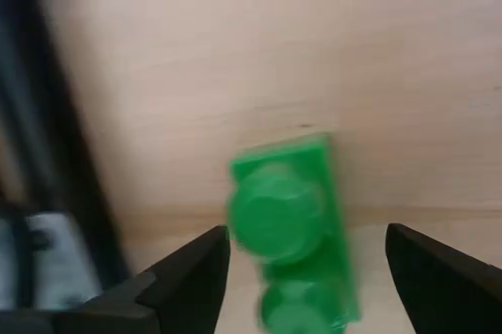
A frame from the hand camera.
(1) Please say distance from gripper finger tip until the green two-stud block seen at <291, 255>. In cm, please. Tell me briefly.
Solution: Estimated at 2.1 centimetres.
